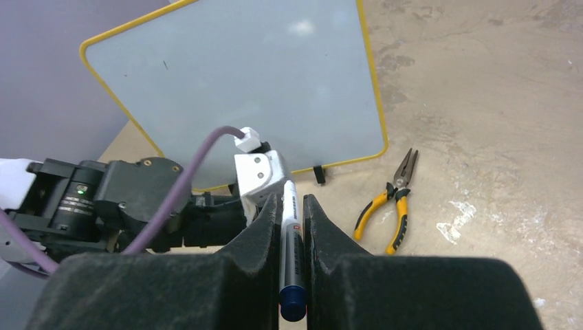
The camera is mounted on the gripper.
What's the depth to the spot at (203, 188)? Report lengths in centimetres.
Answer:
52.6 cm
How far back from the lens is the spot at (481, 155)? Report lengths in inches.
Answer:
16.4 in
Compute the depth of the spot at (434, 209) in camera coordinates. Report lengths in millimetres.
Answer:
404 mm
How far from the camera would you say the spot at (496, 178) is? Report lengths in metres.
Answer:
0.395 m
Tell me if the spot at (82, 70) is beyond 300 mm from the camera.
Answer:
yes
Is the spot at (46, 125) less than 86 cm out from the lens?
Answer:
yes
